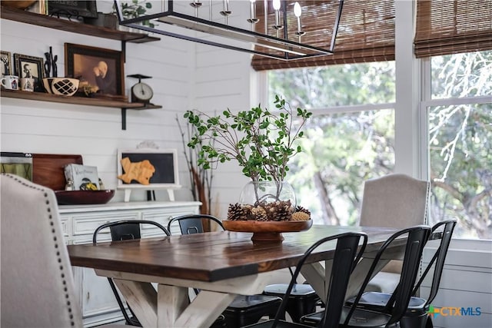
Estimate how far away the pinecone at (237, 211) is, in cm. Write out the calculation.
Edge pixels: (227, 215), (245, 215)
True span ≈ 8.0 cm
Span in pixels = 245 − 227 = 18 px
Focal length ≈ 650 px
Distance from the camera = focal length × true span / span in pixels = 650 × 8.0 / 18 = 288.9 cm
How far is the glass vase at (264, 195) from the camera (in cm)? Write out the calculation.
Edge pixels: (240, 193), (295, 195)
True span ≈ 24.4 cm
Span in pixels = √((295 − 240)² + (195 − 193)²) = 55 px
Distance from the camera = focal length × true span / span in pixels = 650 × 24.4 / 55 = 288.4 cm
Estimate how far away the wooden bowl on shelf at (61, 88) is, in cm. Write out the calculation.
Edge pixels: (43, 85), (78, 87)
True span ≈ 23.5 cm
Span in pixels = √((78 − 43)² + (87 − 85)²) = 35 px
Distance from the camera = focal length × true span / span in pixels = 650 × 23.5 / 35 = 436.4 cm
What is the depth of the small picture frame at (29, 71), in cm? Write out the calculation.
Edge pixels: (33, 56), (33, 91)
True span ≈ 23.6 cm
Span in pixels = 91 − 56 = 35 px
Distance from the camera = focal length × true span / span in pixels = 650 × 23.6 / 35 = 438.3 cm
